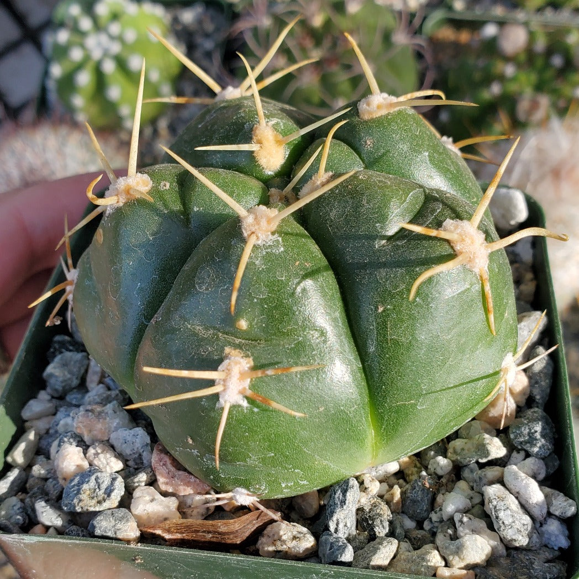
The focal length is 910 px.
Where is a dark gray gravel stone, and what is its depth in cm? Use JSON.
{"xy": [540, 378], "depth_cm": 17.2}
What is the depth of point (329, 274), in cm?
13.8
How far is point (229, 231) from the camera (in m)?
0.14
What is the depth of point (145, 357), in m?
0.14
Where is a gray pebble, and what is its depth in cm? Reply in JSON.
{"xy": [475, 449], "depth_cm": 16.4}
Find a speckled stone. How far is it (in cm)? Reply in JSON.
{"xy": [93, 491], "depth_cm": 15.8}
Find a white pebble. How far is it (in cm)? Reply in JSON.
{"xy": [526, 492], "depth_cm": 15.6}
